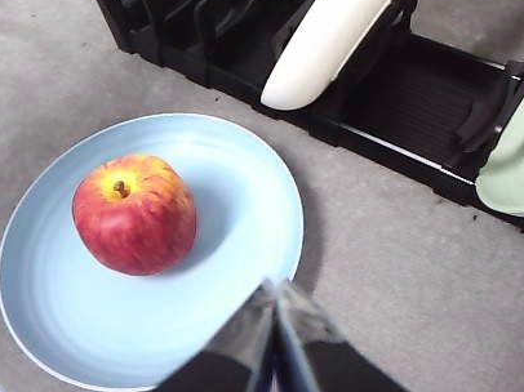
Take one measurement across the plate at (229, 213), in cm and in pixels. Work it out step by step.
Real size ≈ 20.1 cm
Edge pixels: (16, 342), (267, 145)
Size in pixels = √((267 - 16)² + (342 - 145)²) = 319 px
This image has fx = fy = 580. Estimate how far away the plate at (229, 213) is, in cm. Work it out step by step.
Depth = focal length · real size / size in pixels = 580 · 20.1 / 319 = 36.5 cm
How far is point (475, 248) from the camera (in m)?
0.371
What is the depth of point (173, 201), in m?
0.334
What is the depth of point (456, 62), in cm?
44.2
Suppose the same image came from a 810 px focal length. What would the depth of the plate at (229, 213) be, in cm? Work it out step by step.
Depth = focal length · real size / size in pixels = 810 · 20.1 / 319 = 51.0 cm
